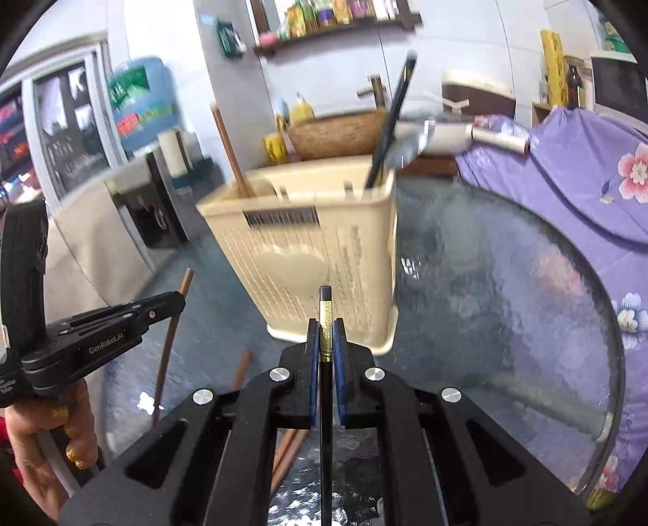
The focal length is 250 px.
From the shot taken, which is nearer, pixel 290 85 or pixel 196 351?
pixel 196 351

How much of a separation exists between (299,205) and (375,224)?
0.142ft

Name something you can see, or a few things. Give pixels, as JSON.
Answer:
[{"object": "gold band", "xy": [325, 323]}]

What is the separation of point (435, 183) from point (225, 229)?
19.22 inches

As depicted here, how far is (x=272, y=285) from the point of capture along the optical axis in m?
0.196

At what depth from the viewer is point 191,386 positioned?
0.709ft

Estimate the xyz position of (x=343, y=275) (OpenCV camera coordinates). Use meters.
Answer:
(0.013, 0.009, 0.162)

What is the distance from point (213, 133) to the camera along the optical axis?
2.724ft

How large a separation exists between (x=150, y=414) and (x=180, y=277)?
0.266 metres

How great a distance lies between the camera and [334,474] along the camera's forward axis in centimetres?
13.3

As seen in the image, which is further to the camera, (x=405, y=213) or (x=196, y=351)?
(x=405, y=213)

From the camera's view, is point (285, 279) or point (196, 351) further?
point (196, 351)

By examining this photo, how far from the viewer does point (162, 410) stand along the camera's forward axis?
0.624ft

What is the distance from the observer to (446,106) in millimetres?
625

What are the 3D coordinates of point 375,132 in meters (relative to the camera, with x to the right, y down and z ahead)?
(0.169, -0.420, 0.725)

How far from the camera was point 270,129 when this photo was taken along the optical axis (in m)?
1.090

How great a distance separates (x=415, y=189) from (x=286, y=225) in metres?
0.427

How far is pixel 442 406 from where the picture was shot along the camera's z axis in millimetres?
58
